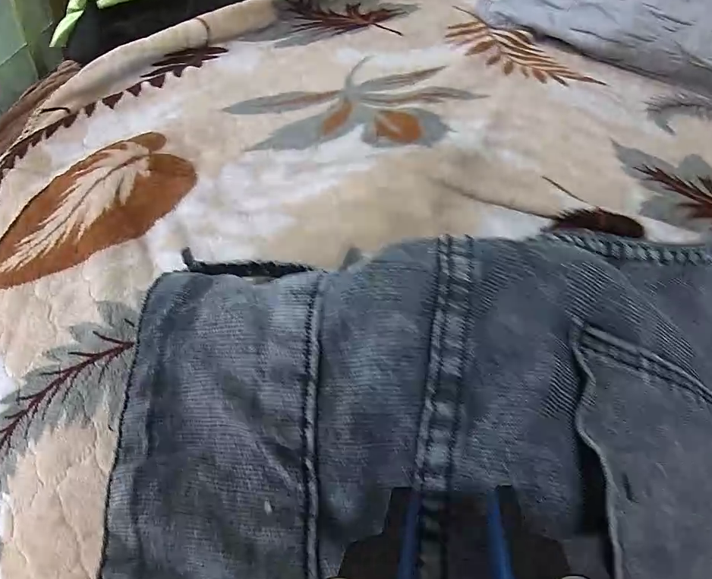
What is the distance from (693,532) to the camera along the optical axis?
10.6 cm

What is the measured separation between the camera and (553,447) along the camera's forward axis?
0.12 m

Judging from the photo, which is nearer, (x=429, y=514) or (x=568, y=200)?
(x=429, y=514)

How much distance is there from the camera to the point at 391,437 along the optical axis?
4.93 inches

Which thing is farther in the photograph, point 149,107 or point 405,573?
point 149,107

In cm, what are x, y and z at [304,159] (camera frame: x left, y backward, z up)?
(3.1, -26.1, 7.5)

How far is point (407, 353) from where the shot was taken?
0.14 m

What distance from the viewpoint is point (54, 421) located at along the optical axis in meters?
0.17

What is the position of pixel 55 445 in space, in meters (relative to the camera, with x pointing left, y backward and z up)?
(0.133, -0.162, -0.057)

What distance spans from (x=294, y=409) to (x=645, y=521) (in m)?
0.11

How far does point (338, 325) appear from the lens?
0.14 metres

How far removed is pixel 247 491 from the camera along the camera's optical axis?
122mm

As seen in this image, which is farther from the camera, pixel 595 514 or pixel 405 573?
pixel 595 514

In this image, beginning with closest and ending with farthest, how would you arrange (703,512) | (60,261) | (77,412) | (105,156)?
(703,512)
(77,412)
(60,261)
(105,156)

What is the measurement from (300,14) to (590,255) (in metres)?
0.40

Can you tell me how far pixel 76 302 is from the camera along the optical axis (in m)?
0.20

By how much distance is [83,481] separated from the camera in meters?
0.15

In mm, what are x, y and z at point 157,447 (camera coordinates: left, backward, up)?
(66, -134, -46)

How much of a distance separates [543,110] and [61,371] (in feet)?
1.12

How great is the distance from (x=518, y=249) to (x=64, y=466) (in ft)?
0.65

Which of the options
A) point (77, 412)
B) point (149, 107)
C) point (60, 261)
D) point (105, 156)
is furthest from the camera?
point (149, 107)

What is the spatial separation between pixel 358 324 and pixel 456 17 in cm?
41.7

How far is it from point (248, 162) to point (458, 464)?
20.8cm
